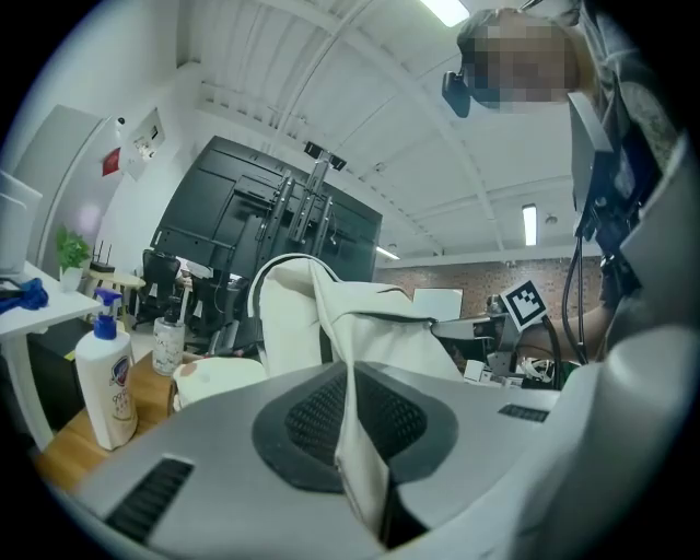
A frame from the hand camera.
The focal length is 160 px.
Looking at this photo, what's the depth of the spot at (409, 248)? about 4.70 m
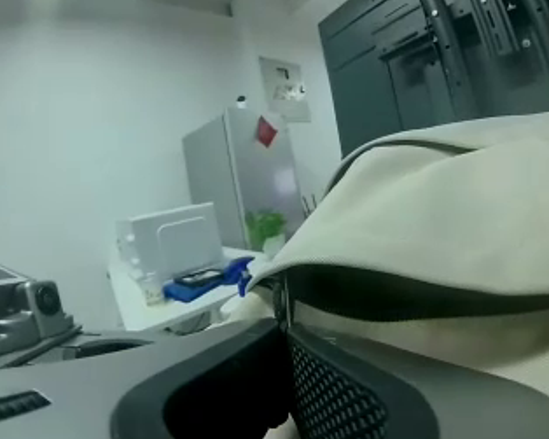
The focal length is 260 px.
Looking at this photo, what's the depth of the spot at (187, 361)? about 0.08 m
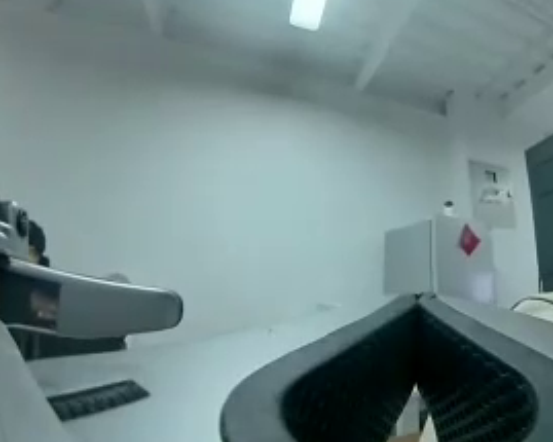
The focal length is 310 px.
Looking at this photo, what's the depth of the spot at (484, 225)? about 1.73 m
